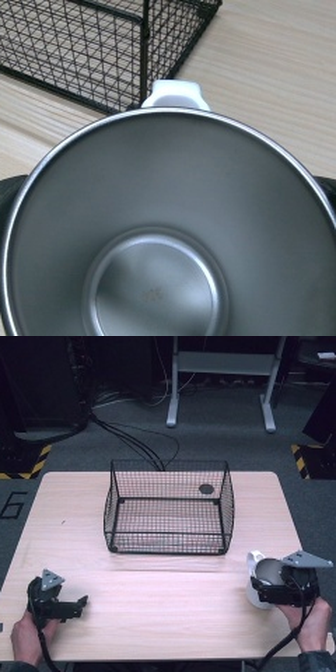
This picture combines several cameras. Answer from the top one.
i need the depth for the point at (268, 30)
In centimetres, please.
Its depth is about 35.5 cm.
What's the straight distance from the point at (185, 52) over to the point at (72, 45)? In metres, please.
That's roughly 0.117 m.
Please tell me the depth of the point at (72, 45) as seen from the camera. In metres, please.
Somewhere near 0.306 m.
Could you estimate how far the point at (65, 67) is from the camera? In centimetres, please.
About 29.1 cm from the camera.
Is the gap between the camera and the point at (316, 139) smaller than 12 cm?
no
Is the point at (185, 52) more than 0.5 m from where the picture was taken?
no
